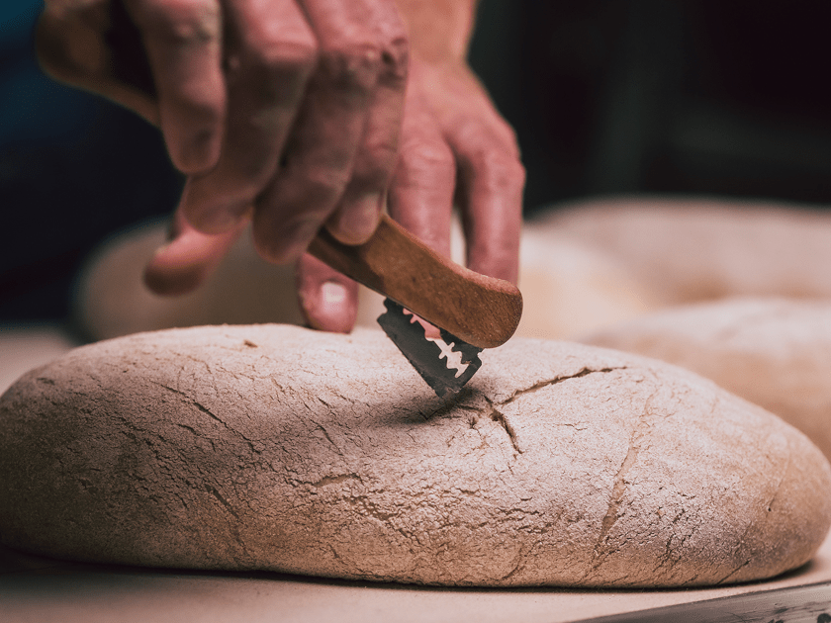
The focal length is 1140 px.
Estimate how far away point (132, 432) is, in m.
0.33
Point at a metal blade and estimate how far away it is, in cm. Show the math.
Position in the image: (430, 350)
Edge pixels: (384, 312), (468, 380)
Size in pixels = √((468 − 384)² + (380 − 312)²) = 108 px
Actual size ≈ 3.1 cm
Depth = focal length × actual size ÷ size in pixels = 1140 × 3.1 ÷ 108 = 32.7 cm
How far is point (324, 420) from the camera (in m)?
0.33
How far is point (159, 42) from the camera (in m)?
0.25
